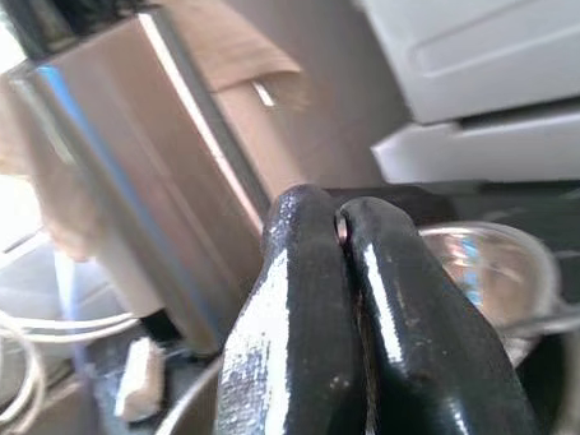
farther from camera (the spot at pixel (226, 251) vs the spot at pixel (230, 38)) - The spot at pixel (230, 38).
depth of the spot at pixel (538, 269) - 7.8 inches.
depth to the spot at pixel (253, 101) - 19.0 inches.
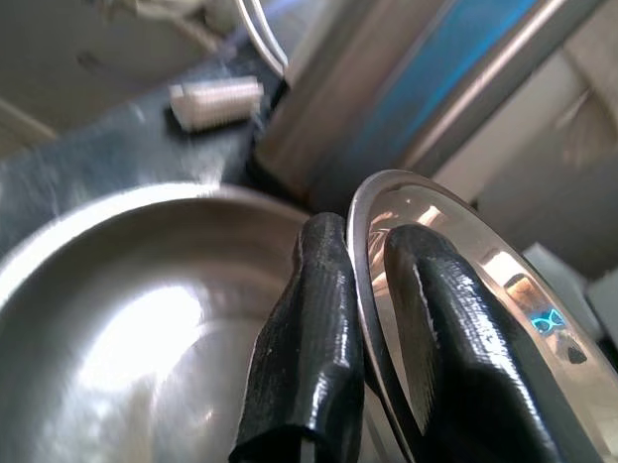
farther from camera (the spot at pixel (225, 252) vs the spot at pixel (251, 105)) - The spot at pixel (251, 105).
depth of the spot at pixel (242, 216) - 7.4 inches.
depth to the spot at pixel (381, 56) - 8.3 inches.
